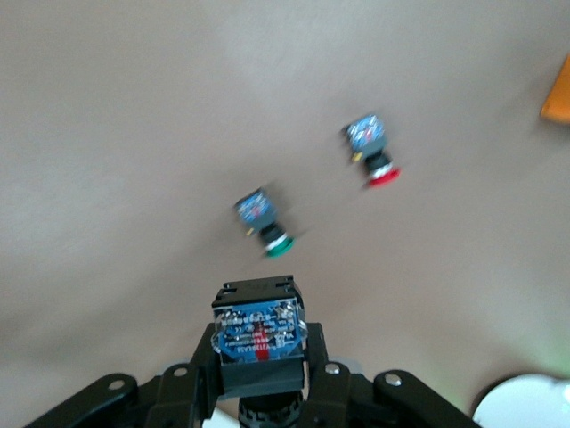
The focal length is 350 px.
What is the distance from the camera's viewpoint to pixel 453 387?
52.3 cm

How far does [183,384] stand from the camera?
0.359 ft

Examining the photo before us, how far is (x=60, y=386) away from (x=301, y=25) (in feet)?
1.842

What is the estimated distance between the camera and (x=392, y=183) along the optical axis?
16.65 inches

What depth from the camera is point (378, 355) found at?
495 mm

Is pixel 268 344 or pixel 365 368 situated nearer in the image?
pixel 268 344

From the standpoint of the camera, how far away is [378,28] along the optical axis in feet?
1.220

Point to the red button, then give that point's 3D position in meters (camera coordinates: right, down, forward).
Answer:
(374,152), at (0.097, -0.071, 0.384)

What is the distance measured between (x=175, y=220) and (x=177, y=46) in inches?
7.65

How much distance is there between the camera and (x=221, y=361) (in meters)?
0.134

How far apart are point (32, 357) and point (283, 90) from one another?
477 millimetres

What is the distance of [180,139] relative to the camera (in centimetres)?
39.1

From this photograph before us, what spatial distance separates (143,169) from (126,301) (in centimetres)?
17.6

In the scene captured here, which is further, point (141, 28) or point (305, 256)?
point (305, 256)

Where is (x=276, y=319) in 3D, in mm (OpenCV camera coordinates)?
(-4, 41, 136)

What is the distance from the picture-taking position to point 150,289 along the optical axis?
0.441m

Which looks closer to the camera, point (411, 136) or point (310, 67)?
point (310, 67)

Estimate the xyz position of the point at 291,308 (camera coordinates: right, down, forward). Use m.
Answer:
(0.002, 0.037, 0.138)
